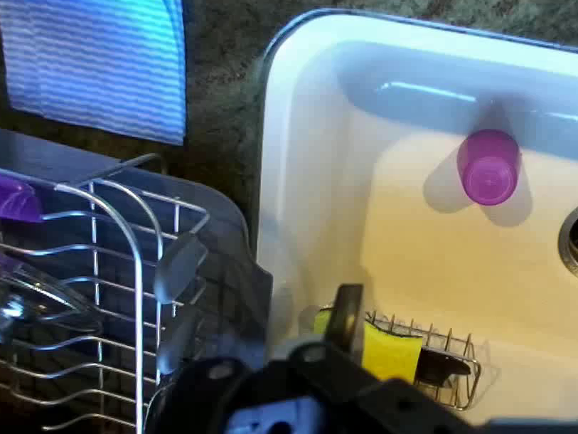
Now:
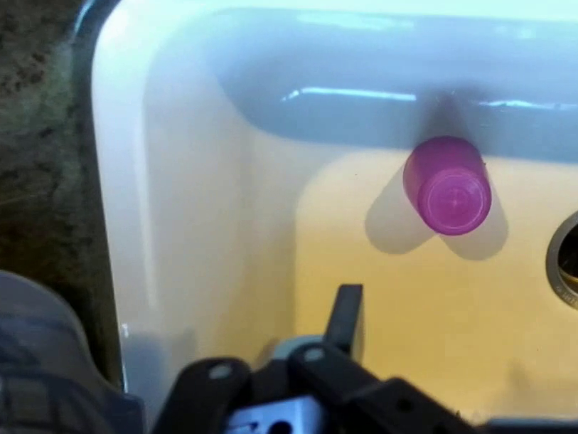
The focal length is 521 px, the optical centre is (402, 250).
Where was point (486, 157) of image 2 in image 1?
[523, 149]
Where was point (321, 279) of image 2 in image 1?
[385, 224]
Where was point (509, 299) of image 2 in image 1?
[526, 261]
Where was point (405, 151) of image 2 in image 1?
[461, 137]
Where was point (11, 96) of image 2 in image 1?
[225, 85]
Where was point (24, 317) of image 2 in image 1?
[215, 216]
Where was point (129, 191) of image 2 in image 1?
[277, 148]
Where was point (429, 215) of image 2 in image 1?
[469, 188]
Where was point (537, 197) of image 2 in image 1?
[559, 185]
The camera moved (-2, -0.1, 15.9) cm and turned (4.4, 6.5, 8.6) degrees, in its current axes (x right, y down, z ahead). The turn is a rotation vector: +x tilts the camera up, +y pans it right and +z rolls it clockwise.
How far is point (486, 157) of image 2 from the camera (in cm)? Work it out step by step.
Match in image 1: (523, 149)
Lens distortion: small
Without the rotation = (523, 149) rotated by (-4.4, -6.5, -8.6) degrees = (448, 179)
Disparity in x = 448 − 486 = -38 px
Pixels from centre = 448 − 402 = 46 px
Depth = (focal length × move right − pixels from centre × move ahead) ÷ disparity = (521 × (-2) − 46 × 15.9) ÷ (-38) = (-1042 − 731.4) ÷ (-38) = -1773.4 ÷ (-38) = 46.7 cm
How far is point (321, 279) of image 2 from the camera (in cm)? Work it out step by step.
Match in image 1: (385, 224)
Lens distortion: small
Without the rotation = (385, 224) rotated by (-4.4, -6.5, -8.6) degrees = (325, 271)
Disparity in y = 271 − 279 = -8 px, too small to triangulate
Estimated depth ≈ 50.5 cm
